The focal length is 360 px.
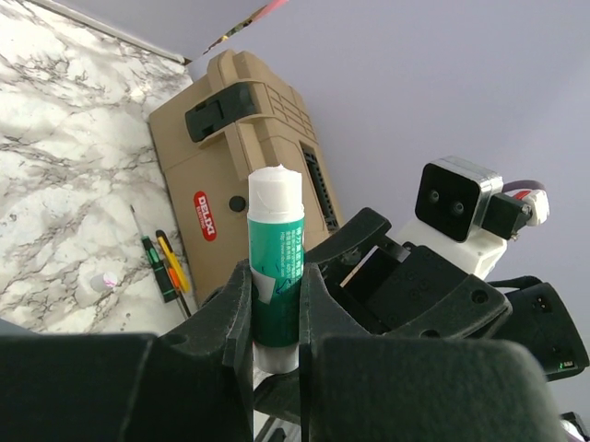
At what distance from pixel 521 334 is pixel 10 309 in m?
0.429

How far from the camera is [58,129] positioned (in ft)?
1.469

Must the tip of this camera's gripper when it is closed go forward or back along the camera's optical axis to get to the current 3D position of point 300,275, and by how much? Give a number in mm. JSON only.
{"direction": "back", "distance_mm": 23}

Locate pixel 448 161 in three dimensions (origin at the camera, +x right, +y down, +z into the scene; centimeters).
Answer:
(9.5, -4.0, 22.7)

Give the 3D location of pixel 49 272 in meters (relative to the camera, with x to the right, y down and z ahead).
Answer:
(-0.265, 0.050, 0.381)

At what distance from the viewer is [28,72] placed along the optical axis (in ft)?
1.434

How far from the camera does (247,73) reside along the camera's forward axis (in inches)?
20.32

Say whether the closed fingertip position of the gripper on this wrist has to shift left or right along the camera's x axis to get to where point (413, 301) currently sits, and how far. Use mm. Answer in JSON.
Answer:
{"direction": "right", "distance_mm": 71}

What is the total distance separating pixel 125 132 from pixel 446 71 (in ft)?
1.843

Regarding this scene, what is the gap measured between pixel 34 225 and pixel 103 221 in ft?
0.286

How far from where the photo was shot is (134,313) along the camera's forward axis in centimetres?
45.9

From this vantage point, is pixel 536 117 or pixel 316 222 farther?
pixel 536 117

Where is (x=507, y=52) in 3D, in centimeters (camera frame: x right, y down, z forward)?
(36.0, -29.9, 61.5)

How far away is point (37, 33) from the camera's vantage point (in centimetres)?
46.8

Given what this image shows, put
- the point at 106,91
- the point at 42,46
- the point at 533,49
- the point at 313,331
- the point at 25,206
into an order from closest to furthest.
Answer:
the point at 313,331 → the point at 25,206 → the point at 42,46 → the point at 106,91 → the point at 533,49

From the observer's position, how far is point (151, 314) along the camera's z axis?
48.4 centimetres

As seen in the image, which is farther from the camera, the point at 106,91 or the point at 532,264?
the point at 532,264

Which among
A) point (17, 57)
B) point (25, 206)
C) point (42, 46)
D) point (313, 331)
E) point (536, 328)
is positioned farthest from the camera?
point (42, 46)

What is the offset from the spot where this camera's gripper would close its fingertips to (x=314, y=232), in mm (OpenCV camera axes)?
(31, -9, 371)

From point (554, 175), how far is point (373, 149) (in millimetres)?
315

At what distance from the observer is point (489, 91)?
0.632 m

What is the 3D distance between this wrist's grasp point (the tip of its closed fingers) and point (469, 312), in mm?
92

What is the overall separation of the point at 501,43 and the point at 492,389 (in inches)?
29.51

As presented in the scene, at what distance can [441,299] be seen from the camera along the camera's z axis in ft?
0.583

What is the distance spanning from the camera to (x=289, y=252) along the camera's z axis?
0.120 meters

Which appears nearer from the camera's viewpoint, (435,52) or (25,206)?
(25,206)

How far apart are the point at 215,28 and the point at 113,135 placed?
374mm
